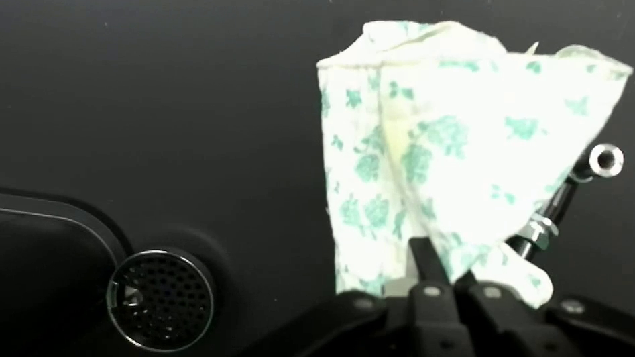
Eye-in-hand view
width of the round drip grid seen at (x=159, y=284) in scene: 8.9 cm.
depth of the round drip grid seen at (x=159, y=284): 40.6 cm.
